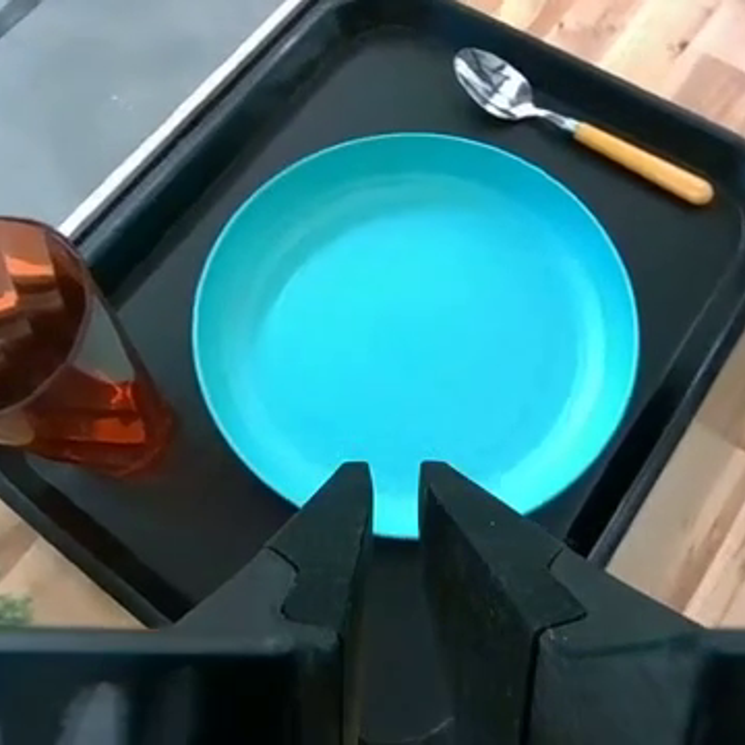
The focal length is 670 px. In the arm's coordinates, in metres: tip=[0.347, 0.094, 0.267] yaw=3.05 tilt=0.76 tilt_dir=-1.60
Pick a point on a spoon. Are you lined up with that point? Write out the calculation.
Spoon: pixel (493, 83)
Spot straight below the gripper: (392, 618)
Offset right in the image ≈ 0.080 m
Offset up in the image ≈ 0.349 m
Image right, in the arm's axes = (cos(yaw), sin(yaw)) = (cos(3.05), sin(3.05)) = (-0.996, 0.091)
Image up, in the arm's axes = (-sin(yaw), cos(yaw)) = (-0.091, -0.996)
Move = offset right * image right + offset up * image up = 0.080 * (-0.996, 0.091) + 0.349 * (-0.091, -0.996) = (-0.111, -0.340) m
Target = tip + move = (0.347, 0.094) + (-0.111, -0.340) = (0.236, -0.246) m
Distance to move = sqrt((-0.111)^2 + (-0.340)^2) = 0.358 m
Lined up (within 0.02 m)? 0.358 >= 0.02, so no
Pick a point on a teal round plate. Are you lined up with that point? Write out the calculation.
Teal round plate: pixel (414, 319)
Spot straight below the gripper: (392, 618)
Offset right in the image ≈ 0.018 m
Offset up in the image ≈ 0.174 m
Image right, in the arm's axes = (cos(yaw), sin(yaw)) = (cos(3.05), sin(3.05)) = (-0.996, 0.091)
Image up, in the arm's axes = (-sin(yaw), cos(yaw)) = (-0.091, -0.996)
Move = offset right * image right + offset up * image up = 0.018 * (-0.996, 0.091) + 0.174 * (-0.091, -0.996) = (-0.034, -0.172) m
Target = tip + move = (0.347, 0.094) + (-0.034, -0.172) = (0.313, -0.078) m
Distance to move = sqrt((-0.034)^2 + (-0.172)^2) = 0.175 m
Lined up (within 0.02 m)? 0.175 >= 0.02, so no
